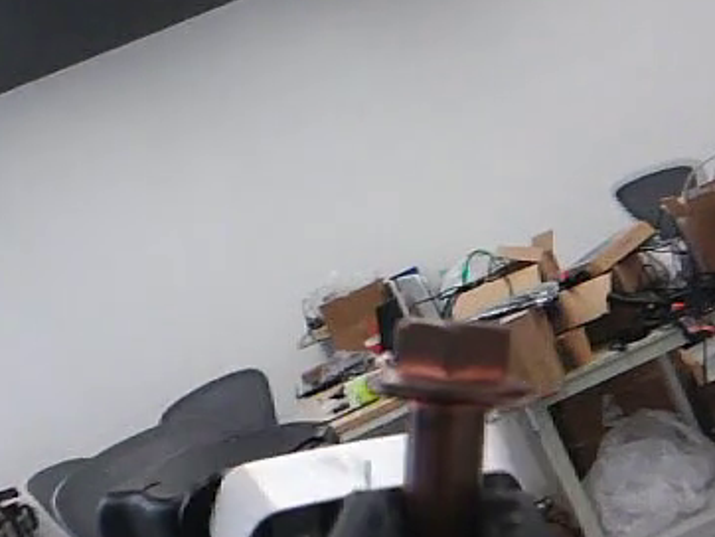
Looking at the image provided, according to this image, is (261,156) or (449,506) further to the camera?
(261,156)

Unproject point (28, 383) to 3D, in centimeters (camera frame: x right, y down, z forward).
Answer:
(-121.3, 43.2, 370.6)

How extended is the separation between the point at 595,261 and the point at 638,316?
0.626 feet

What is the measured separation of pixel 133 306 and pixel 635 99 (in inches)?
83.43

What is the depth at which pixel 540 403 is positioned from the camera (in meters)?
2.299

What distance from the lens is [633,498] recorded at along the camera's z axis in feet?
7.906

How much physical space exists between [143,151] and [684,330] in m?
2.226

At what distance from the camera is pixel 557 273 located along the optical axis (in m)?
2.742

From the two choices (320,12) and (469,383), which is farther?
(320,12)

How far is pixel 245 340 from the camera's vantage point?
12.250 ft

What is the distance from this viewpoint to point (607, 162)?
12.450 feet

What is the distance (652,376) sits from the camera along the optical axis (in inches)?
107.33

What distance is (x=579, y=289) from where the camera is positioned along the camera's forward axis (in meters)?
2.406

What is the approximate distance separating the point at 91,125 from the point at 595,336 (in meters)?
2.185

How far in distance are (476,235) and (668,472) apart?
5.002 feet

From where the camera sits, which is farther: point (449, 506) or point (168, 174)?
point (168, 174)

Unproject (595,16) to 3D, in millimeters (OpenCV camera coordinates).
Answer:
(949, -1003, 3829)

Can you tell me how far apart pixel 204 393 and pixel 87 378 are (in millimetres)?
504

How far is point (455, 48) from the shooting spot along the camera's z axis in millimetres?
3794

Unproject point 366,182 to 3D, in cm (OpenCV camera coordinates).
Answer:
(3.6, -33.3, 376.2)

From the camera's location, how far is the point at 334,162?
3761 mm
